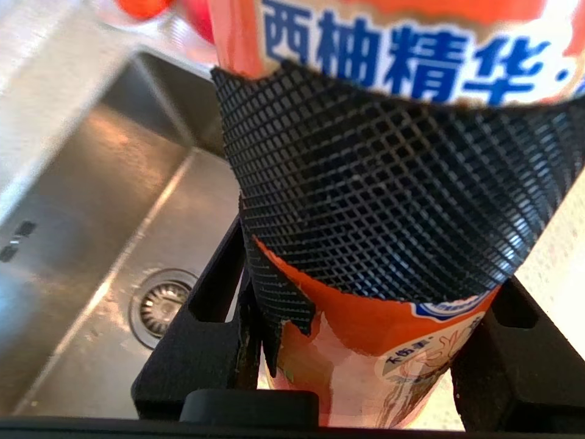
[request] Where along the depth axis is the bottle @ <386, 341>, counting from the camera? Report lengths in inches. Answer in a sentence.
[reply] I'd estimate 3.0 inches.
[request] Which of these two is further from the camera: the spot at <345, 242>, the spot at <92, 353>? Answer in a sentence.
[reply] That would be the spot at <92, 353>.
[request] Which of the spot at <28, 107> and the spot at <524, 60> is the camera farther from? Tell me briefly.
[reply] Looks like the spot at <28, 107>.
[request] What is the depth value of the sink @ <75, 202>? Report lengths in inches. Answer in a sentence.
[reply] The depth is 19.5 inches.
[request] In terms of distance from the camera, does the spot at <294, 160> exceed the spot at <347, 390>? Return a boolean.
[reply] false
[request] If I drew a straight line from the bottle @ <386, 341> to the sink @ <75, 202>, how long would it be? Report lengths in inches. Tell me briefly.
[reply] Estimated: 20.0 inches.
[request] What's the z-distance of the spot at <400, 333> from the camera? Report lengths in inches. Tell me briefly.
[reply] 3.0 inches from the camera.
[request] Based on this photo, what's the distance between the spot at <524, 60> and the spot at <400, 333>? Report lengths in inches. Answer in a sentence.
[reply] That's roughly 2.0 inches.
